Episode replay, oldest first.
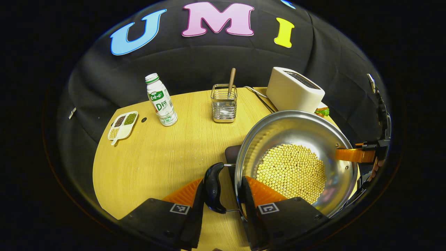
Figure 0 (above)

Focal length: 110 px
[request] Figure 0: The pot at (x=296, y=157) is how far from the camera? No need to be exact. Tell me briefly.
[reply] The depth of the pot at (x=296, y=157) is 8 inches.
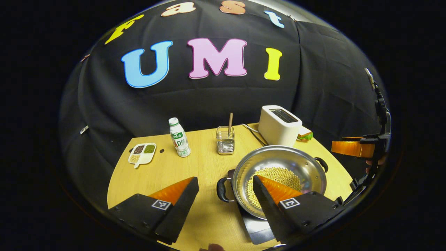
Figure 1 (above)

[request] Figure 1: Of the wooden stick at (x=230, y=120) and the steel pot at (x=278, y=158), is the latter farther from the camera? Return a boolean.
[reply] False
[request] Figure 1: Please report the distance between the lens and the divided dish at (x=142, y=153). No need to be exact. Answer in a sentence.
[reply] By my estimate, the divided dish at (x=142, y=153) is 18 inches from the camera.
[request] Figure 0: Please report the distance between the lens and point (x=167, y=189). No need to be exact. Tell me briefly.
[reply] Point (x=167, y=189) lies at roughly 8 inches from the camera.
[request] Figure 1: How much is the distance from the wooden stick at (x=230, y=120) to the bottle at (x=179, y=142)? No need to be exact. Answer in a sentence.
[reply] As the crow flies, the wooden stick at (x=230, y=120) to the bottle at (x=179, y=142) is 10 inches.
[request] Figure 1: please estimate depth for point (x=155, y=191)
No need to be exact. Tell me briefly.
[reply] Point (x=155, y=191) has a depth from the camera of 12 inches.
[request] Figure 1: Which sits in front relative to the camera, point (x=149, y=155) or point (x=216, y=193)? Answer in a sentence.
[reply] In the comparison between point (x=149, y=155) and point (x=216, y=193), the closer to the camera is point (x=216, y=193).
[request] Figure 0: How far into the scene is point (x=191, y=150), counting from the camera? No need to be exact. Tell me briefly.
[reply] Along the camera's viewing axis, point (x=191, y=150) is 11 inches out.
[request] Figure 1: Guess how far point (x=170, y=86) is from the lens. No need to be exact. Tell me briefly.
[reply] The picture puts point (x=170, y=86) at a depth of 22 inches.
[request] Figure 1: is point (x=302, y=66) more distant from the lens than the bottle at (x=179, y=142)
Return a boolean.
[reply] True
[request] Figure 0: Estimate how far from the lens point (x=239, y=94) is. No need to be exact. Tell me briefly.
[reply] The depth at point (x=239, y=94) is 19 inches.
